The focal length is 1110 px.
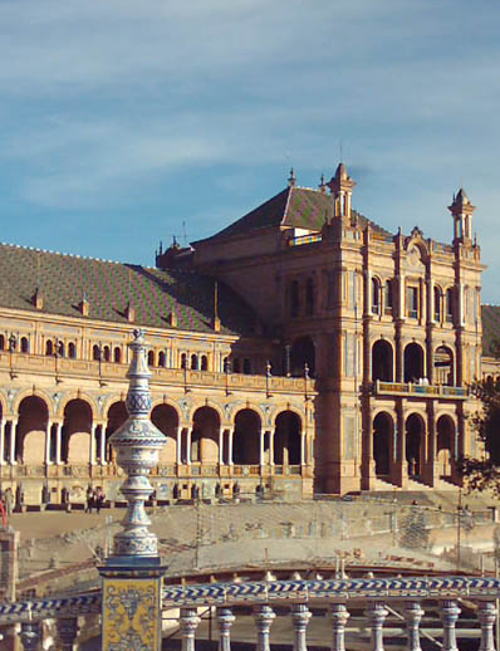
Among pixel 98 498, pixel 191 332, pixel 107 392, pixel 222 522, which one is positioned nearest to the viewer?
pixel 222 522

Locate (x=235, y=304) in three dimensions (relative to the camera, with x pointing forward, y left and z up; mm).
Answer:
(70341, 913, 1318)

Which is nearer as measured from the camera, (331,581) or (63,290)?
(331,581)

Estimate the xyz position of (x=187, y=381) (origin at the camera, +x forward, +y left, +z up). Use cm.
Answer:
(5765, 322, -290)

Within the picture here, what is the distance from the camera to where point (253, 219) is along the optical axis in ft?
243

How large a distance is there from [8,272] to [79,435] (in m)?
9.58

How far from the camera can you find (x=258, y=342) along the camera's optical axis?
6760cm

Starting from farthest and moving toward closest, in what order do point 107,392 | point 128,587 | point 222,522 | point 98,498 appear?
point 107,392 > point 98,498 > point 222,522 > point 128,587

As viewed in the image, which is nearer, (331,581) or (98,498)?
(331,581)

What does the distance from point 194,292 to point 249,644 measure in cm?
4063

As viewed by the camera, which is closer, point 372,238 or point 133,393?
point 133,393

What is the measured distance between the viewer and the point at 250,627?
1251 inches

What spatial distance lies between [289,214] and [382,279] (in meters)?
7.65

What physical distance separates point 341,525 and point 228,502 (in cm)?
1634

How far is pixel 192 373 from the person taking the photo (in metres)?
57.9

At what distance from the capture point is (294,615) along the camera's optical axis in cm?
742

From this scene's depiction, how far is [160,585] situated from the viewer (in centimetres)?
714

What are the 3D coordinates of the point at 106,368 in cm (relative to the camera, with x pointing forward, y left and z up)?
(5319, 687, -207)

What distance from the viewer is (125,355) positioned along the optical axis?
200 ft

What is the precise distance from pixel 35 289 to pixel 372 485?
889 inches

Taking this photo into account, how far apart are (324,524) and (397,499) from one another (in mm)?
31654

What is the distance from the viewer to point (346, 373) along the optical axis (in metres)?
65.2

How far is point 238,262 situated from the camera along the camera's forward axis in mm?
72540
